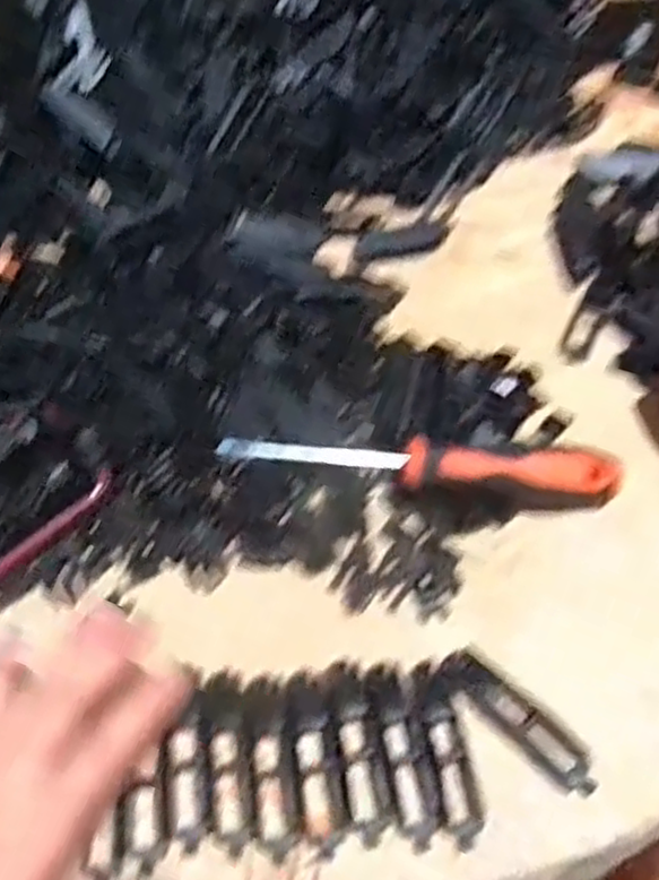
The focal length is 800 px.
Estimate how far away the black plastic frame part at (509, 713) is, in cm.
36.3
